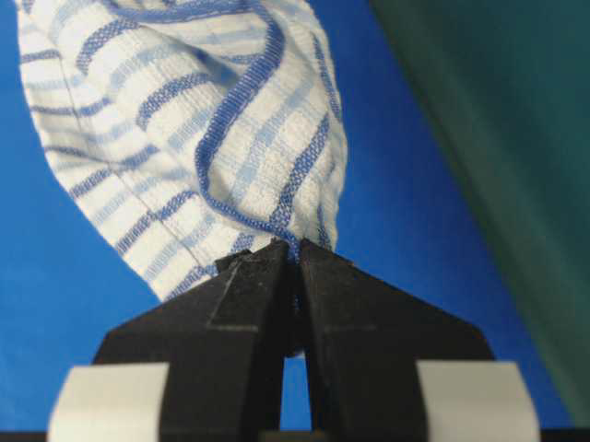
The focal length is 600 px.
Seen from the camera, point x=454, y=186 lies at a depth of 56.9 cm.
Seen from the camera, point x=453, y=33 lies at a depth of 54.5 cm.
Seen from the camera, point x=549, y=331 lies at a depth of 53.4 cm.
